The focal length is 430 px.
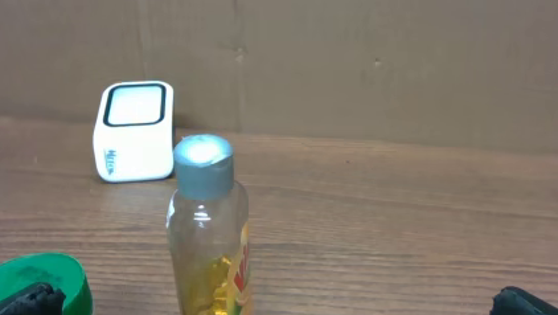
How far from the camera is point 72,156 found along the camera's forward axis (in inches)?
22.86

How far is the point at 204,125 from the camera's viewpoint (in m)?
0.667

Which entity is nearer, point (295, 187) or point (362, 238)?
point (362, 238)

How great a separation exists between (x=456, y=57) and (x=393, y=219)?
0.250m

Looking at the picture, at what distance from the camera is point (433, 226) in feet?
1.425

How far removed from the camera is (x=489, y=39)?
0.538 meters

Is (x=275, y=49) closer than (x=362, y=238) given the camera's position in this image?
No

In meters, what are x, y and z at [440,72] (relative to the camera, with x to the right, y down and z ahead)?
(0.217, -0.114, 0.566)

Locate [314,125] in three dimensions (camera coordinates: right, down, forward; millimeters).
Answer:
(52, -48, 633)

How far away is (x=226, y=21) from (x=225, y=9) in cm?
1.6

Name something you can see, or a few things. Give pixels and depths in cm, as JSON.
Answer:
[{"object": "brown board wall", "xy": [398, 21], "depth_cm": 55.1}]

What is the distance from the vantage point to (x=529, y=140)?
1.913ft

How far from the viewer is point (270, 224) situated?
44.0cm

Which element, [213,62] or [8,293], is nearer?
[8,293]

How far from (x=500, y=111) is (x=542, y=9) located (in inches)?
5.34

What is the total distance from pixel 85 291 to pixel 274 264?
0.575 ft

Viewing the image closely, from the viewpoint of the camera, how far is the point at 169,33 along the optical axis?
61.4 centimetres

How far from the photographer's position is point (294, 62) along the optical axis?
59.9cm
